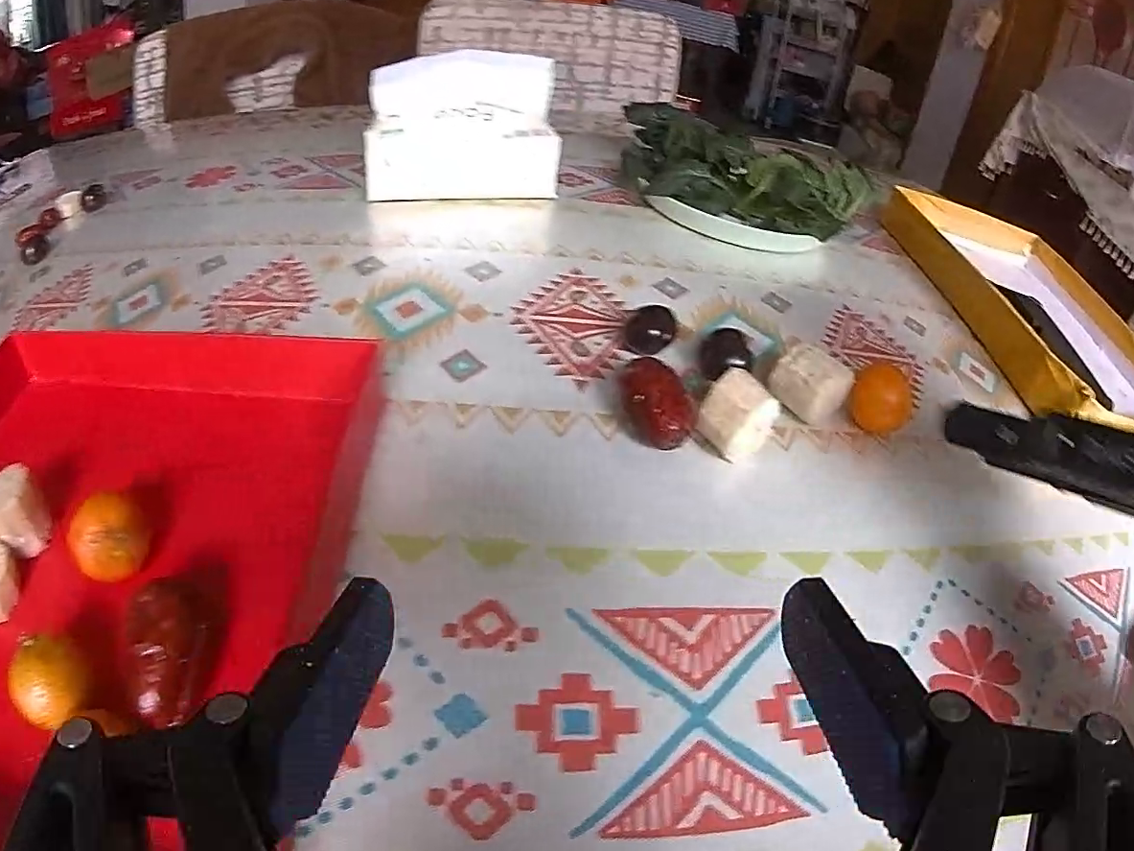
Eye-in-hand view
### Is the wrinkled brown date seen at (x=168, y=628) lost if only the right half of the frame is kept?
yes

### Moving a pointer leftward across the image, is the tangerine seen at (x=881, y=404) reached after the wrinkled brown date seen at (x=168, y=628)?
no

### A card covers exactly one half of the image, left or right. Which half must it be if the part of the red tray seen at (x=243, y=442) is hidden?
left

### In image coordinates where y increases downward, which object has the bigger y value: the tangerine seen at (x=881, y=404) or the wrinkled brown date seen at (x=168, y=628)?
the wrinkled brown date

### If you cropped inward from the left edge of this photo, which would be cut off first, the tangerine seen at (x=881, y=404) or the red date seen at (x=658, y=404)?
the red date

